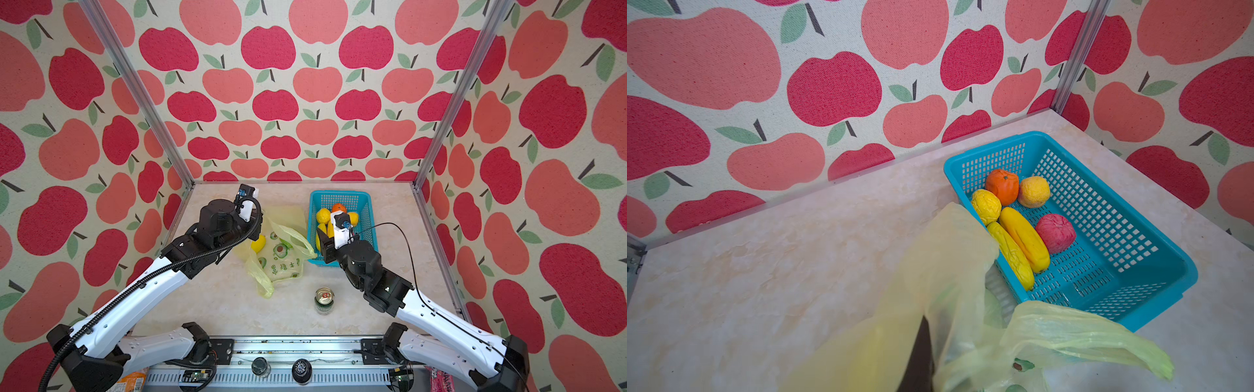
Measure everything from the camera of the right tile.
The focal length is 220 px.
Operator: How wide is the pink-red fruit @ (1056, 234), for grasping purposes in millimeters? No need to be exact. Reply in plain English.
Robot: The real-world width of the pink-red fruit @ (1056, 234) is close to 62 millimeters.
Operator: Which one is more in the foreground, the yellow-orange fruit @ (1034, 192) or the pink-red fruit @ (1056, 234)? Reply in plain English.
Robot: In this photo, of the yellow-orange fruit @ (1034, 192) and the pink-red fruit @ (1056, 234), the one closer to the camera is the pink-red fruit.
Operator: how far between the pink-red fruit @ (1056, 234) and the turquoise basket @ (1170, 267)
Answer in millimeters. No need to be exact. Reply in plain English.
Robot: The pink-red fruit @ (1056, 234) and the turquoise basket @ (1170, 267) sit about 158 millimeters from each other.
